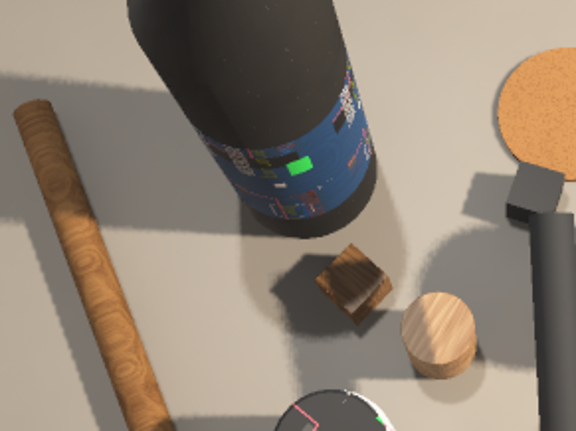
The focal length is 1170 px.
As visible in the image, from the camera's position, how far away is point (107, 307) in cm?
70.4

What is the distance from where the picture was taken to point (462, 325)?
64.0 cm

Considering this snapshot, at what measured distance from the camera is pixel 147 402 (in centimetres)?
68.3

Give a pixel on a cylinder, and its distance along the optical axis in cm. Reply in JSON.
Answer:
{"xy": [440, 335], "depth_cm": 64.0}

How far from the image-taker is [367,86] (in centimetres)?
74.6

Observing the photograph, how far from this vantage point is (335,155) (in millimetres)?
621

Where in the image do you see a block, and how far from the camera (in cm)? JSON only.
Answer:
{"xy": [355, 283], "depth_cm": 67.7}

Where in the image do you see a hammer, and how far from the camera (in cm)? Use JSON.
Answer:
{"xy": [129, 374], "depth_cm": 68.9}
